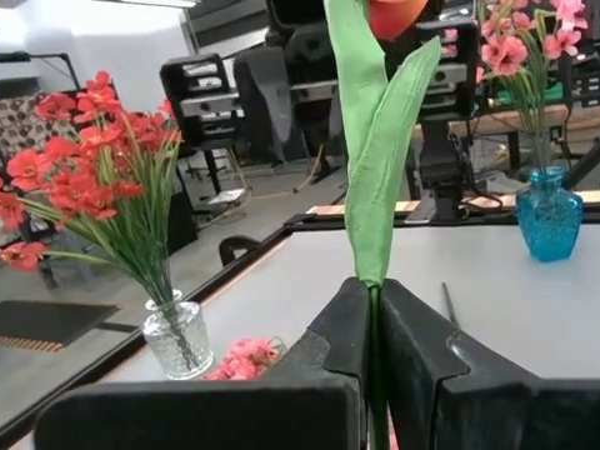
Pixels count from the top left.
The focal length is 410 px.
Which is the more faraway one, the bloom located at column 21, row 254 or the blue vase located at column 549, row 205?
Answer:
the blue vase
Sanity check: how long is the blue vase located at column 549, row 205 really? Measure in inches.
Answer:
around 4.9 inches
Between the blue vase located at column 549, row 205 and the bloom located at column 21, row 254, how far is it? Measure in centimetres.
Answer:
around 59.1 centimetres
